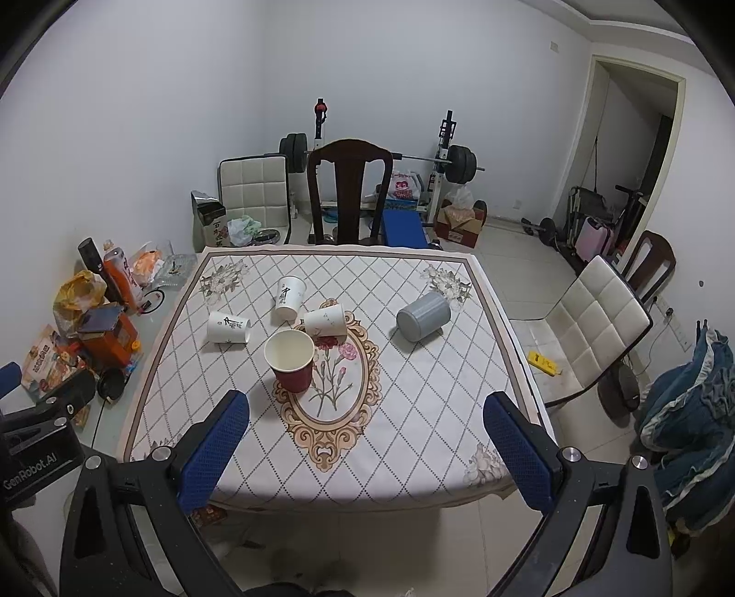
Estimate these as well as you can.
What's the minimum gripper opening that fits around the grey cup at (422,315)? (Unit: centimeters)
roughly 7.8 cm
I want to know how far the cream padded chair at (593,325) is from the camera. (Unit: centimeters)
84.5 cm, roughly.
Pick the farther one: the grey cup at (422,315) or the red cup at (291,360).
The grey cup sits farther back.
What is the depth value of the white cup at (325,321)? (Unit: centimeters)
Depth: 57.7 cm.
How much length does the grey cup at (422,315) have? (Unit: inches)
I make the grey cup at (422,315) about 4.9 in.
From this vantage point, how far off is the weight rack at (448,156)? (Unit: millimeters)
That's 1909 mm.
